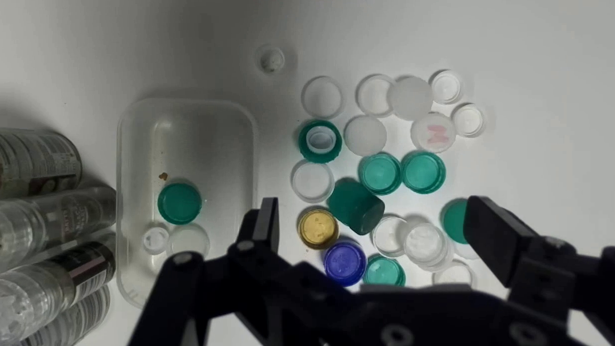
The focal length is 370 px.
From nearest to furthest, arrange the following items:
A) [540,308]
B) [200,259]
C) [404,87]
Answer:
[540,308]
[200,259]
[404,87]

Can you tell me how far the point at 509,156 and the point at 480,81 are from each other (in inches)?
3.01

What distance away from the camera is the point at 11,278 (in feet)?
0.768

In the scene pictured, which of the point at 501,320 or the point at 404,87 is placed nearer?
the point at 501,320

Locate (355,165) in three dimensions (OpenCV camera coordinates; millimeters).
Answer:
(46, -7, 349)

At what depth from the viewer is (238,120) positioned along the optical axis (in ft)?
1.138

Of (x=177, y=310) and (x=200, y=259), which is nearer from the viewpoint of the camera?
(x=177, y=310)

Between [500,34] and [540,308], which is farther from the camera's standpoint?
[500,34]

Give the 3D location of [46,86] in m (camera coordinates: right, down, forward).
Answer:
(-0.246, -0.082, 0.349)

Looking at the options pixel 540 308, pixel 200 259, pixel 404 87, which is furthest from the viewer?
pixel 404 87

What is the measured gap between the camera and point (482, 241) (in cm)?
15.0

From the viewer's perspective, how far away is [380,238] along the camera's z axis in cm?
35.1

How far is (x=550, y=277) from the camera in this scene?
0.317 feet

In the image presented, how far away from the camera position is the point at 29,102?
0.350 m

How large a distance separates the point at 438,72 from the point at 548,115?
0.112 m

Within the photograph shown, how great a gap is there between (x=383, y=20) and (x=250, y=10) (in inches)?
4.92

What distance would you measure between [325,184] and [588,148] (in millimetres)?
253

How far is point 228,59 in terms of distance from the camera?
34.5cm

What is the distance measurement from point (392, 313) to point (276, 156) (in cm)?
27.4

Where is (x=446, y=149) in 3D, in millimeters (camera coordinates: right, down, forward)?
(131, -23, 342)

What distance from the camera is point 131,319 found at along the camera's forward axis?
362 mm

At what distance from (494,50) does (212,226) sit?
0.315 meters

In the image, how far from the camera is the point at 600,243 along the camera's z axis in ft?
1.151
